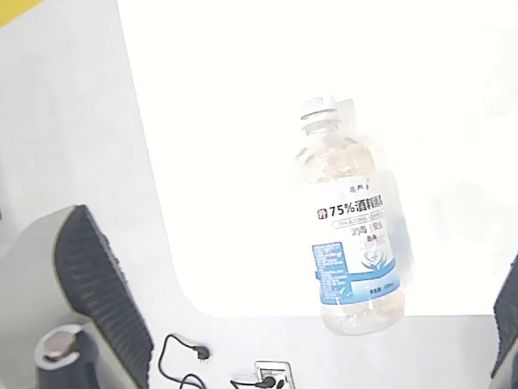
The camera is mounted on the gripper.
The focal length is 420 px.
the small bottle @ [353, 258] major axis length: 0.178 m.
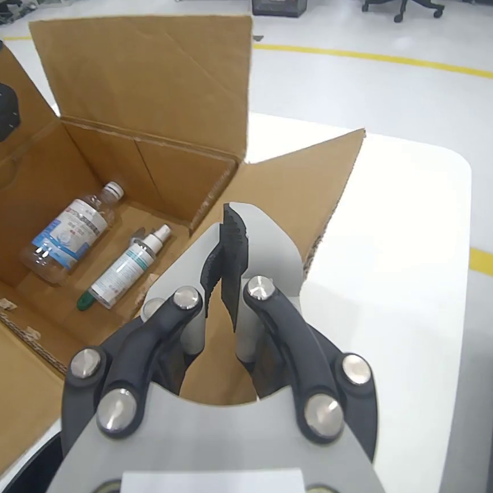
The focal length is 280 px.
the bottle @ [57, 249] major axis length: 0.177 m.
